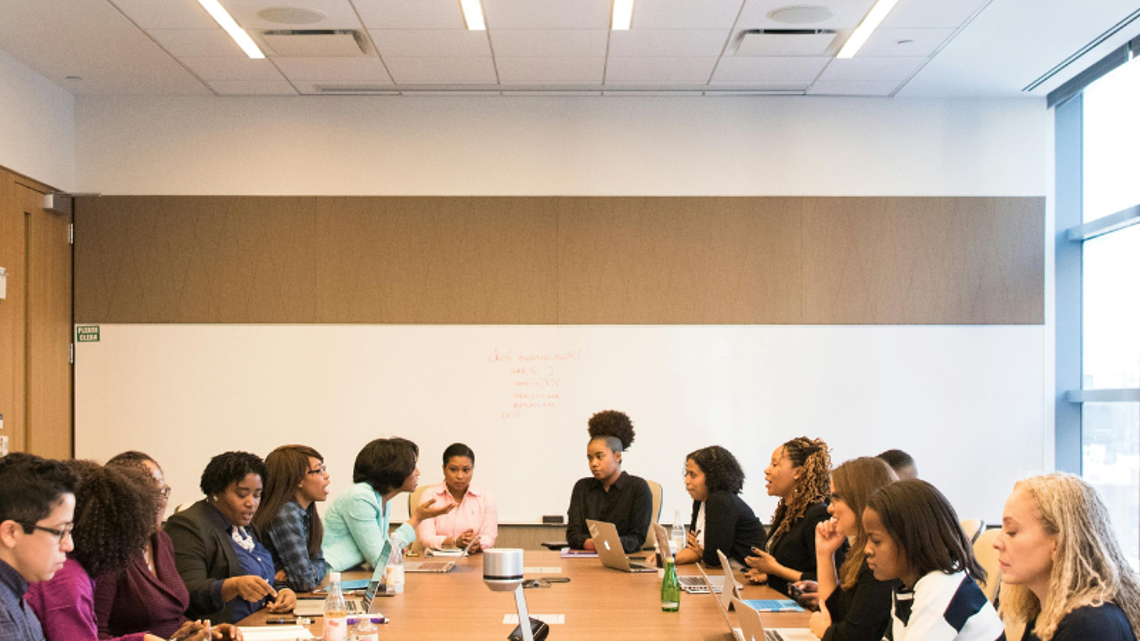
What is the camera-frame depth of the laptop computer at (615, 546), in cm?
531.6
